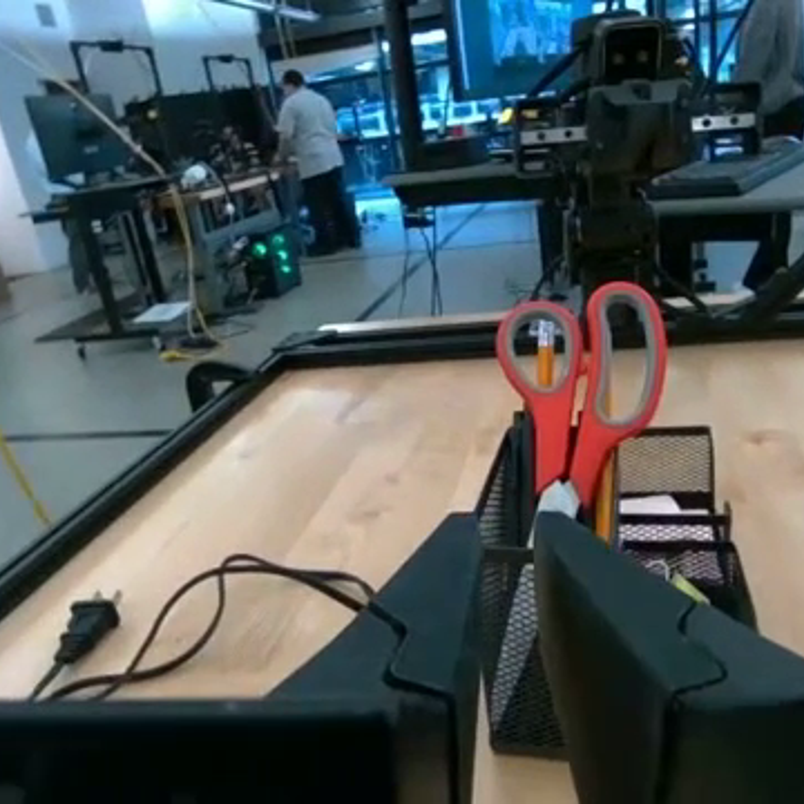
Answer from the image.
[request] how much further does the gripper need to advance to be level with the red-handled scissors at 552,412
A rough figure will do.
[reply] 20 cm
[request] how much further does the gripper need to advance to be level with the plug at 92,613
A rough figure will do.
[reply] 25 cm
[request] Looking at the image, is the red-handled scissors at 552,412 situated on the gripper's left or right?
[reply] right
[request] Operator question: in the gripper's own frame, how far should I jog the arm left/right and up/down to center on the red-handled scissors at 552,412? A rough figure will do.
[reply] right: 4 cm and down: 5 cm
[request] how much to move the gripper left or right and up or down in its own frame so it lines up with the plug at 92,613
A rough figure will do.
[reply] left: 21 cm and down: 19 cm
